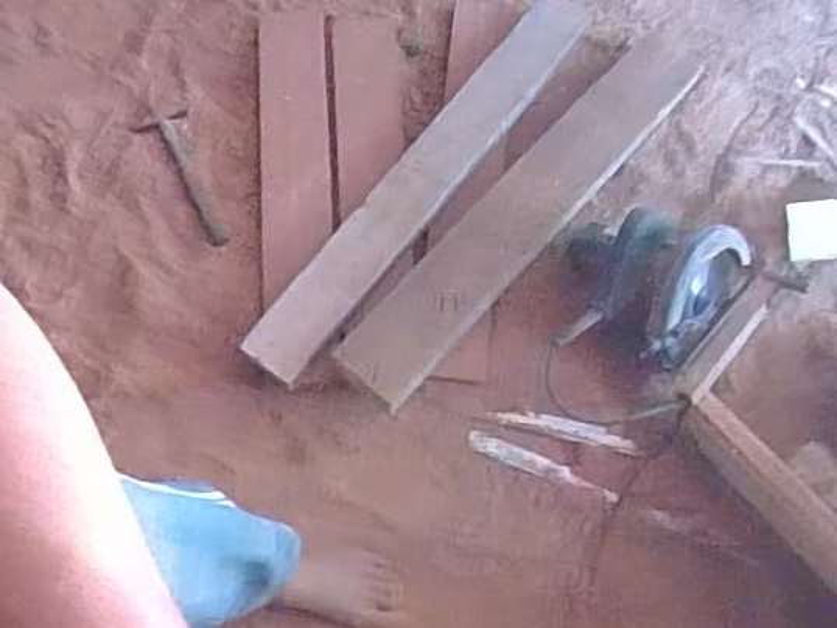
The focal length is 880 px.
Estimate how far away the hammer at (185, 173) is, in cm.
129.5
